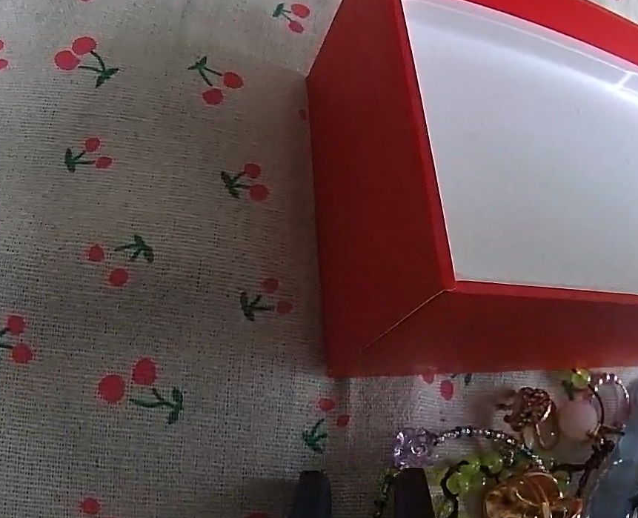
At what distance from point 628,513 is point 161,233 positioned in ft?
0.500

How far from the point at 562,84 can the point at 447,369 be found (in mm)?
88

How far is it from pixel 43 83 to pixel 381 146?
0.303ft

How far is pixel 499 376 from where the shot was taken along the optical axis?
14.1 cm

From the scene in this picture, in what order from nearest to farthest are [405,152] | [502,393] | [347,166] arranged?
[405,152] → [347,166] → [502,393]

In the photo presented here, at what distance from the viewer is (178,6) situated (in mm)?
148

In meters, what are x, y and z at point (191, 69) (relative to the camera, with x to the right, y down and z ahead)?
(-0.035, -0.053, 0.141)

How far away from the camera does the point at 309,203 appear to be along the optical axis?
0.455 ft

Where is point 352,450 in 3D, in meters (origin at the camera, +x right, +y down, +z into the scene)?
(0.007, 0.044, 0.121)

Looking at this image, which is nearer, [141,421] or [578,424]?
[141,421]

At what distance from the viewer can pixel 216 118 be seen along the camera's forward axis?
5.46 inches

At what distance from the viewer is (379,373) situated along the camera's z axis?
0.126m

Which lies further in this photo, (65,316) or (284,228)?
(284,228)

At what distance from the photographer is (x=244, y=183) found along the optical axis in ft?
0.443

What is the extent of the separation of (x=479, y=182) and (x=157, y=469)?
0.307ft

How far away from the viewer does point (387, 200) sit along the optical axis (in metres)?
0.098

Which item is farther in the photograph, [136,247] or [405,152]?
[136,247]

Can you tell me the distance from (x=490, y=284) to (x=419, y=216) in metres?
0.016

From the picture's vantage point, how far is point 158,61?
0.139 meters

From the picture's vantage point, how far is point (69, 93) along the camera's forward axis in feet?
0.421

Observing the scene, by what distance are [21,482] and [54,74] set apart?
0.332ft

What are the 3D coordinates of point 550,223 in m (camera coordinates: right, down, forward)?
(0.053, -0.009, 0.119)

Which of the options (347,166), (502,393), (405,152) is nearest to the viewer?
(405,152)
